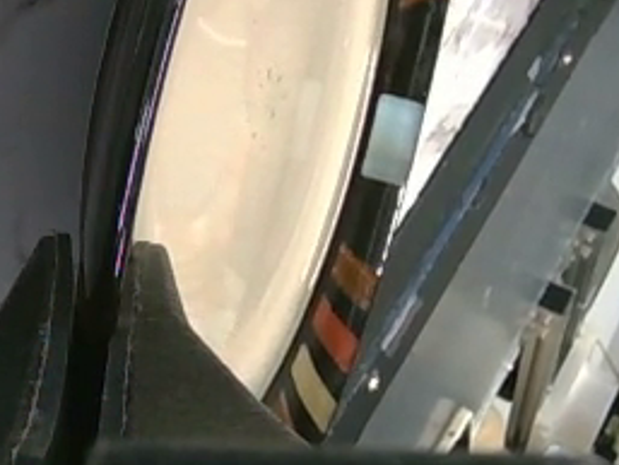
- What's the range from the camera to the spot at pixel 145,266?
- About 0.127 m.
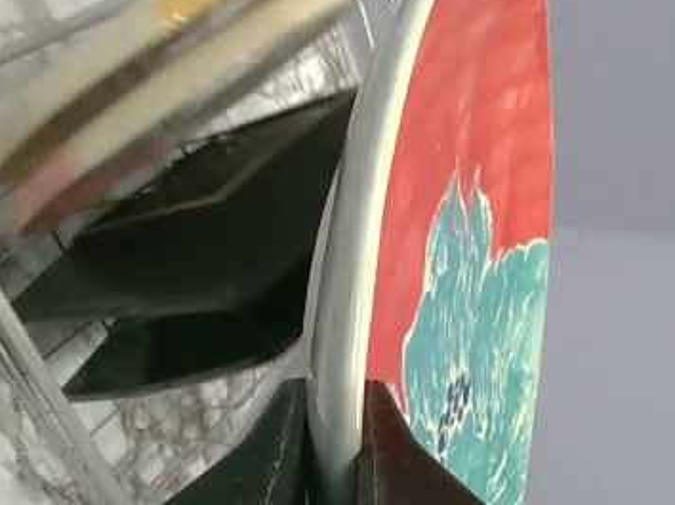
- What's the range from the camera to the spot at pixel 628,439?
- About 0.495 m.
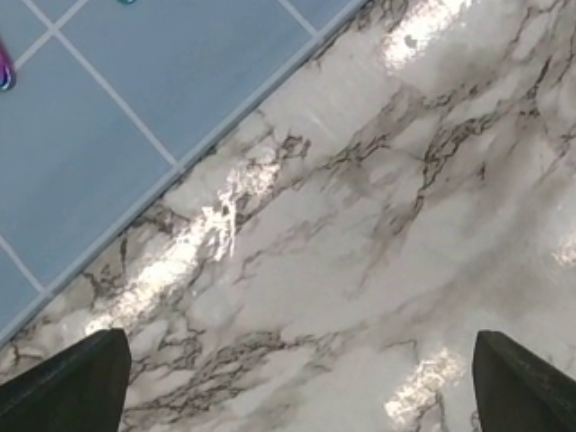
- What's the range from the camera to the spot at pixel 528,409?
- About 0.108 m.
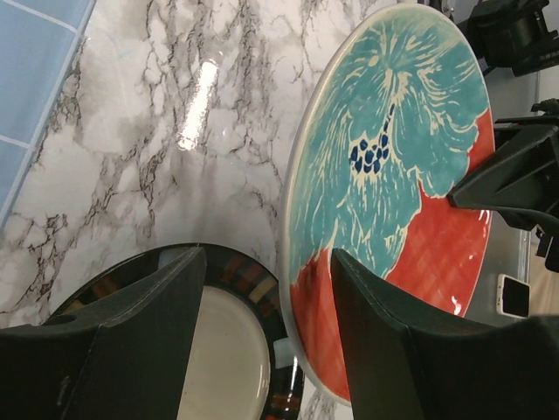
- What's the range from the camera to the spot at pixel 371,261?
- About 0.194 m.
